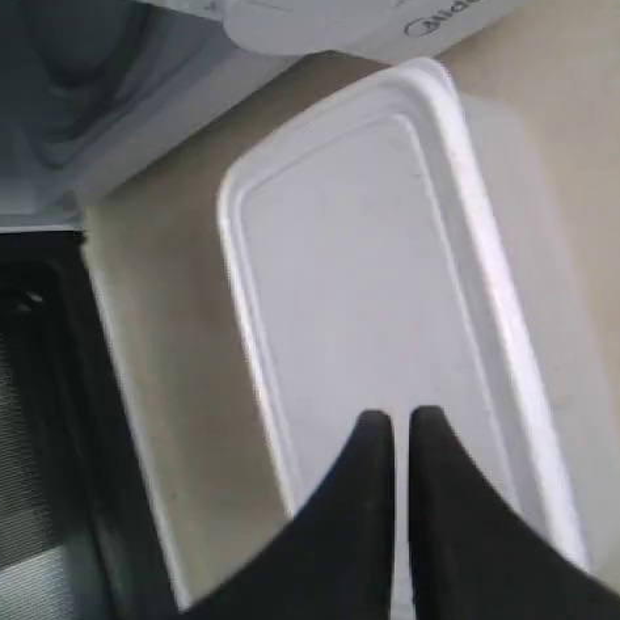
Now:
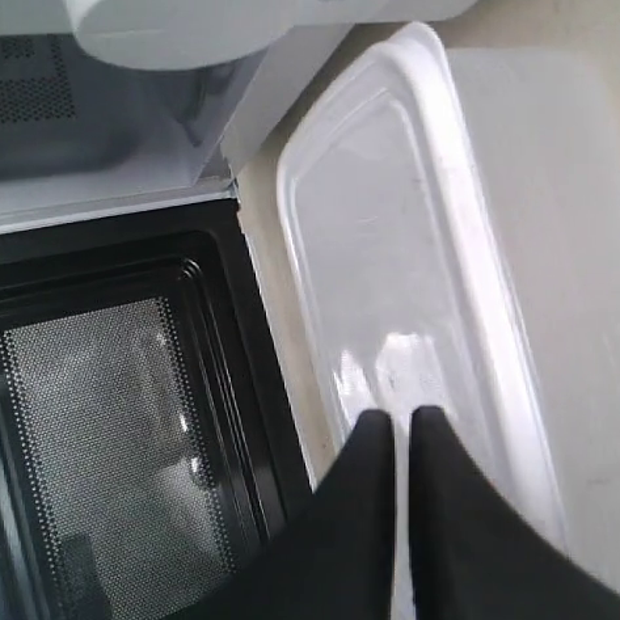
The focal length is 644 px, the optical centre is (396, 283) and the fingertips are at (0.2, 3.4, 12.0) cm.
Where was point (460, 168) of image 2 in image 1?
[468, 163]
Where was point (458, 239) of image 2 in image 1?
[469, 221]
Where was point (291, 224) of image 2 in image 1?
[233, 229]
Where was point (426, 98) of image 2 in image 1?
[438, 111]
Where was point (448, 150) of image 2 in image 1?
[458, 149]
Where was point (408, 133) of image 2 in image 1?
[412, 138]
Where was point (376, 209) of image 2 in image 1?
[362, 204]
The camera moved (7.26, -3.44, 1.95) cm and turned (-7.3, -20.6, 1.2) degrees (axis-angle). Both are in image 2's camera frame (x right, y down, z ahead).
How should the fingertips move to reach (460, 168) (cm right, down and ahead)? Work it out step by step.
In image 1: (468, 163)
Lens distortion: small
With the camera's turn undone = (468, 163) rotated by (7.3, 20.6, -1.2) degrees = (728, 51)
Parallax in x = 728 - 460 = 268 px
Pixels from centre = 728 - 396 = 332 px
Depth = (focal length * move right - pixels from centre * move ahead) / parallax = (644 * 7.26 - 332 * 1.95) / 268 = (4675.44 - 647.4) / 268 = 4028.04 / 268 = 15.0 cm
Right of the camera = (x - centre x) * depth / focal length = (460 - 396) * 15.0 / 644 = 1.5 cm
Down from the camera = (y - centre y) * depth / focal length = (168 - 283) * 15.0 / 644 = -2.7 cm
From the fingertips = (right, down, depth) - fingertips = (1.5, -2.7, 15.0) - (0.2, 3.4, 12.0) = (1.3, -6.1, 3.0) cm
Between the fingers? no
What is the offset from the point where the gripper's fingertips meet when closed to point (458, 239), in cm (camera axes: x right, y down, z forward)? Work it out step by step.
In image 1: (469, 221)
Lens distortion: small
With the camera's turn undone = (469, 221) rotated by (7.3, 20.6, -1.2) degrees = (728, 119)
Parallax in x = 728 - 458 = 270 px
Pixels from centre = 728 - 396 = 332 px
Depth = (focal length * move right - pixels from centre * move ahead) / parallax = (644 * 7.26 - 332 * 1.95) / 270 = (4675.44 - 647.4) / 270 = 4028.04 / 270 = 14.9 cm
Right of the camera = (x - centre x) * depth / focal length = (458 - 396) * 14.9 / 644 = 1.4 cm
Down from the camera = (y - centre y) * depth / focal length = (239 - 283) * 14.9 / 644 = -1.0 cm
From the fingertips = (right, down, depth) - fingertips = (1.4, -1.0, 14.9) - (0.2, 3.4, 12.0) = (1.2, -4.4, 2.9) cm
Between the fingers? no
